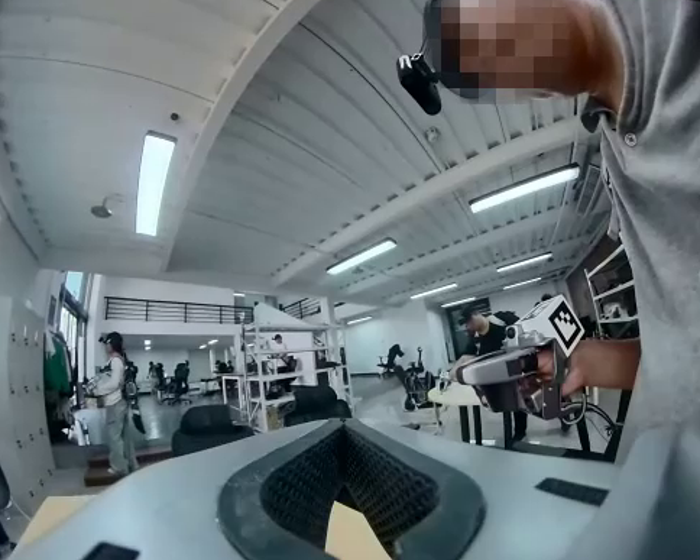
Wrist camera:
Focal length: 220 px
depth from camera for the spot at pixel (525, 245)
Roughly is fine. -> 3.9 m
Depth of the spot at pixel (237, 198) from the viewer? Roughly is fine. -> 2.0 m
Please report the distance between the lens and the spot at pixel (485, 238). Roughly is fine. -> 3.5 m
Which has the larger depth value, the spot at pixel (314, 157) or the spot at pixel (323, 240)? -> The spot at pixel (323, 240)
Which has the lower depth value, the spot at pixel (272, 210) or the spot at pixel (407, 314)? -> The spot at pixel (272, 210)
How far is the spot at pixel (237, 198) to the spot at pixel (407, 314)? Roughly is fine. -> 3.9 m
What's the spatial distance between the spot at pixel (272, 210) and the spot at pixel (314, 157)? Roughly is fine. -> 0.8 m
